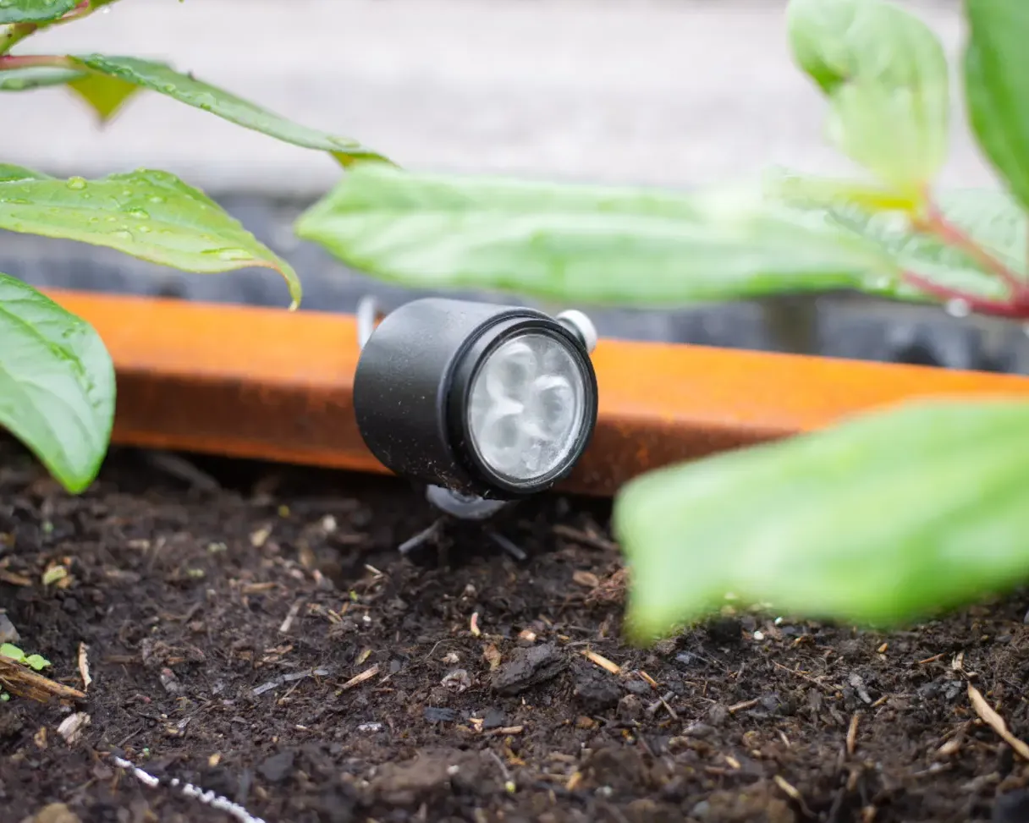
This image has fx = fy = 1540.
Edge to edge, how wide is the soil debris at pixel [529, 669]?
Answer: 1.1 cm.
Work out how long the large green leaf at pixel [584, 238] is.
Answer: 12.0 cm.
Does the clear lens cover at pixel [527, 407] surpass 6 cm in width? Return a boolean.
Answer: False
I'm curious how wide the black plastic housing at pixel [441, 388] is.
Answer: 5.1 cm.
How long is the soil debris at pixel [529, 669] please?
Answer: 2.1 cm.
closer to camera: the large green leaf at pixel [584, 238] or the clear lens cover at pixel [527, 407]?
Answer: The large green leaf.
i need the depth for the black plastic housing at pixel [441, 388]
Answer: 39.2 cm.
Judging by the image, how wide do you think the black light fixture at pixel [475, 398] is?
Answer: 5.7 cm.
